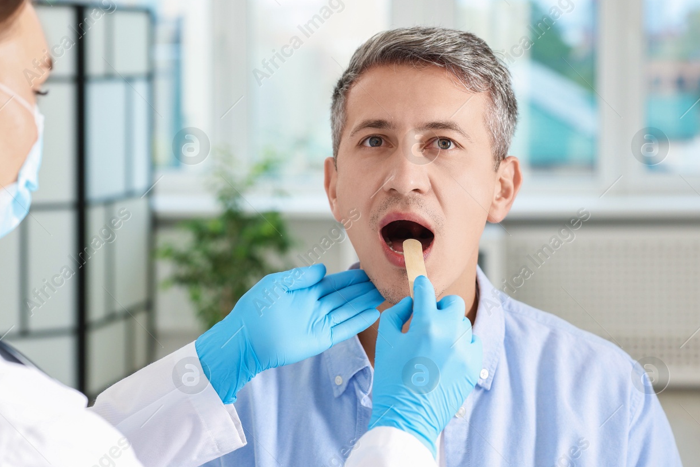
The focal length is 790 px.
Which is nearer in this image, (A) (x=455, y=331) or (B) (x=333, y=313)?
(A) (x=455, y=331)

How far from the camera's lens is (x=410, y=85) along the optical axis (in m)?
1.37

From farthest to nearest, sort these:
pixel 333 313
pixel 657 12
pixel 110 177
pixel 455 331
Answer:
1. pixel 657 12
2. pixel 110 177
3. pixel 333 313
4. pixel 455 331

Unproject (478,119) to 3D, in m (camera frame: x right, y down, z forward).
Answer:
(0.23, -0.20, 1.42)

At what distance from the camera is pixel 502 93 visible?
1.47 m

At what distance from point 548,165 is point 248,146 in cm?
173

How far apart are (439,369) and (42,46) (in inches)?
26.1

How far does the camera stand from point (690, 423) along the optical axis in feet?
12.5

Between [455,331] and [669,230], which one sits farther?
[669,230]

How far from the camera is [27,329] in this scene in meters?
3.36

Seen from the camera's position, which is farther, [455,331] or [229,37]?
[229,37]

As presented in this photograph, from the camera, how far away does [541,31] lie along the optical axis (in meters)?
4.42

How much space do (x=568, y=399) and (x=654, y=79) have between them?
3.60 metres

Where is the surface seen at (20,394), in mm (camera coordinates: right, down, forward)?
(-317, 154, 736)

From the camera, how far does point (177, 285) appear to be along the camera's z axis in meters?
4.06

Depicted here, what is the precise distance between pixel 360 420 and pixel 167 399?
12.6 inches

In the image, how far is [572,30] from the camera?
4.44 metres

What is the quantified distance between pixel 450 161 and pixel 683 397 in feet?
10.8

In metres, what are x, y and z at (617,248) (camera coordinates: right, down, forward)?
(1.38, 0.08, 4.16)

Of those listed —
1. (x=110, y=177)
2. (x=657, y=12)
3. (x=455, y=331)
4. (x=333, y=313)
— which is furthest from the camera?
(x=657, y=12)

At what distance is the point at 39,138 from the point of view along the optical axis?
1061mm

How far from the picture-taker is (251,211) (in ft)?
13.3

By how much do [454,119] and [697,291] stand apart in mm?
3270
